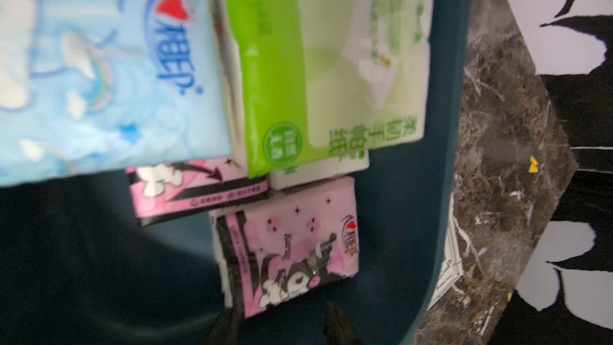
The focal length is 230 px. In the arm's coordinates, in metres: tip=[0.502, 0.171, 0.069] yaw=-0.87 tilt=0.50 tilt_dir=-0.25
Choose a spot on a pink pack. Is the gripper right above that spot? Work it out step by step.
Pink pack: pixel (288, 254)
Spot straight below the gripper: (268, 295)
Error right in the image ≈ 0.011 m
Error up in the image ≈ 0.017 m
Image right, in the arm's axes = (cos(yaw), sin(yaw)) = (cos(-0.87), sin(-0.87)) = (0.645, -0.764)
Image up, in the arm's axes = (-sin(yaw), cos(yaw)) = (0.764, 0.645)
Move = error right · image right + error up · image up = 0.011 · (0.645, -0.764) + 0.017 · (0.764, 0.645) = (0.020, 0.003) m
Goal = tip + move = (0.502, 0.171) + (0.020, 0.003) = (0.522, 0.174) m
Length of the move = √(0.020² + 0.003²) = 0.02022 m
Lined up (within 0.02 m)? 0.02022 ≥ 0.02, so no
